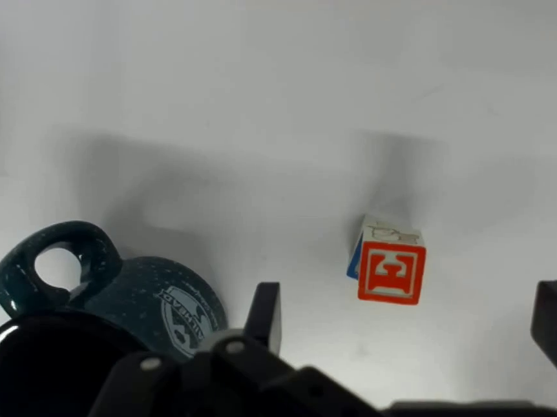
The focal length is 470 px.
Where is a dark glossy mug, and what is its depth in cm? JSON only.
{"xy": [144, 292], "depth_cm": 25.1}
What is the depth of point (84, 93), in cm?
27.7
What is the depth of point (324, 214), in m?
0.282
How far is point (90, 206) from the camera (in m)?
0.298
